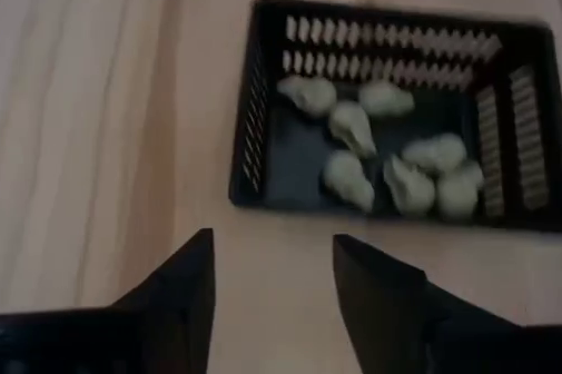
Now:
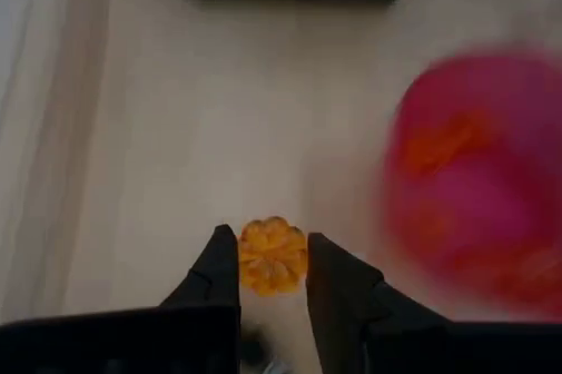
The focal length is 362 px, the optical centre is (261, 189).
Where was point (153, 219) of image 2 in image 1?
out of view
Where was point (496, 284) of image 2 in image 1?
out of view
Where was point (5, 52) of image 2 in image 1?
[69, 274]
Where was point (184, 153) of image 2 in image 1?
out of view
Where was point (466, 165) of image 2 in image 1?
out of view
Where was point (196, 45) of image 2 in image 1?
[266, 278]
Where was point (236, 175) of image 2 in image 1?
out of view
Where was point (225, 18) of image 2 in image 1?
[297, 245]
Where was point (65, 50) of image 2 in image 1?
[130, 276]
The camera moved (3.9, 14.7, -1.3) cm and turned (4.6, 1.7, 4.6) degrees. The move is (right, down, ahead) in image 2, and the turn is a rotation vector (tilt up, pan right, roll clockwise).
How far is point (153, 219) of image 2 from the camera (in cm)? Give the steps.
Match in image 1: out of view, so can't triangulate
Depth ≈ 17.2 cm
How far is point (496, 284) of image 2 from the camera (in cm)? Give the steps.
Match in image 1: out of view, so can't triangulate
Depth ≈ 16.5 cm
